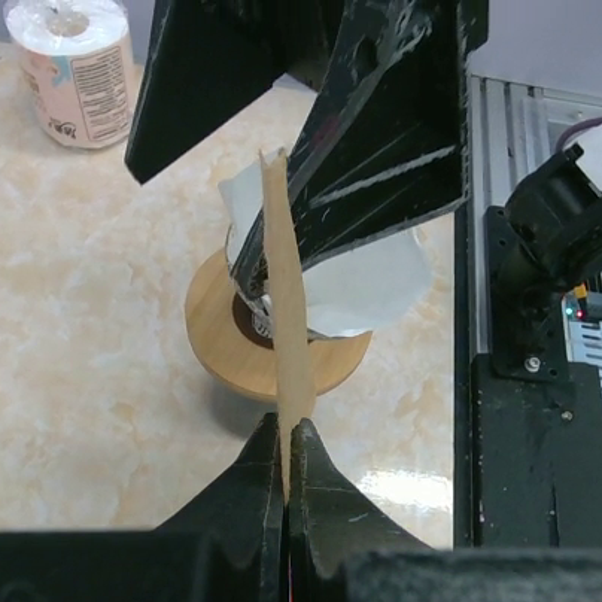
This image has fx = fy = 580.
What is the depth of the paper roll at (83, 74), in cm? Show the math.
Physical span ~ 9.4 cm
Opposite edges: (24, 74), (127, 74)
Span in the image = 127 - 24 = 103 px
Distance from the camera = focal length * physical span / span in the image = 580 * 9.4 / 103 = 52.9 cm
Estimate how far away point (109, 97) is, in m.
0.56
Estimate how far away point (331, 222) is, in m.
0.19
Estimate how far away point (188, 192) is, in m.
0.59
